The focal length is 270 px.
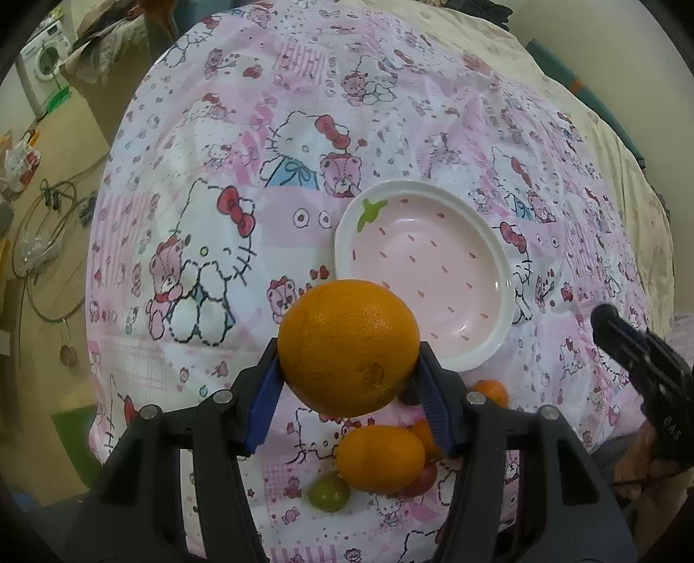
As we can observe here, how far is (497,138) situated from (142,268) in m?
0.54

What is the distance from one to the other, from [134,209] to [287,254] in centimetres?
17.8

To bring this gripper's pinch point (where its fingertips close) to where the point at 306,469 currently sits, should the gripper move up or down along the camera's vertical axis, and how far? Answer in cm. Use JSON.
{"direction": "down", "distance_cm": 11.2}

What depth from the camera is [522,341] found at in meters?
0.25

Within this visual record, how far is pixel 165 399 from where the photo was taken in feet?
0.48

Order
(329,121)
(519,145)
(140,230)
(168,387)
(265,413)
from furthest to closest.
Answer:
(519,145) → (329,121) → (140,230) → (168,387) → (265,413)

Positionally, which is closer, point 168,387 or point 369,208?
point 168,387

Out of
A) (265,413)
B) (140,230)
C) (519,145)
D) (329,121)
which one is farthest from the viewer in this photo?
(519,145)

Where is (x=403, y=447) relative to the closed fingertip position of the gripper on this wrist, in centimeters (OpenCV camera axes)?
(3.8, 8.0, 2.2)

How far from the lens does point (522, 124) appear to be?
0.42 m

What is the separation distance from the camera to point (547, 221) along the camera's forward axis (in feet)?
1.07

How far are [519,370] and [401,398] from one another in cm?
14.7

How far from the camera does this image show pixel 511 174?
0.35 m

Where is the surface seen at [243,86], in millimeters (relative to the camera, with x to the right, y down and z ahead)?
(-136, -250, 262)

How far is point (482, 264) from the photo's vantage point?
0.909ft

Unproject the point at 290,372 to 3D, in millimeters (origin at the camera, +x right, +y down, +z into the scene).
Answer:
(-22, 35, 94)

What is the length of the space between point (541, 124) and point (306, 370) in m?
0.78

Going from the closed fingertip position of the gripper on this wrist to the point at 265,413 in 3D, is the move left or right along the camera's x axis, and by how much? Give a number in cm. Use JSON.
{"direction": "left", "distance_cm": 2.8}

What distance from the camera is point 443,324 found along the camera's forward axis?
0.799 feet

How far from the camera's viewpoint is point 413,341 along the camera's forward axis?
10.0 centimetres

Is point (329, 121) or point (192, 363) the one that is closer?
point (192, 363)

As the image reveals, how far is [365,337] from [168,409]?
16.4cm

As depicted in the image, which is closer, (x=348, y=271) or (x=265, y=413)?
(x=265, y=413)

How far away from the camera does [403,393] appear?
7.98 inches

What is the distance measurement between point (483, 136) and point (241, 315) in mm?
451

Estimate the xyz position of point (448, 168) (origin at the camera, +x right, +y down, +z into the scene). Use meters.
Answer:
(0.134, -0.148, 0.321)

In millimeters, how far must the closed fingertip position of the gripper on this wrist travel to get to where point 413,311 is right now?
127
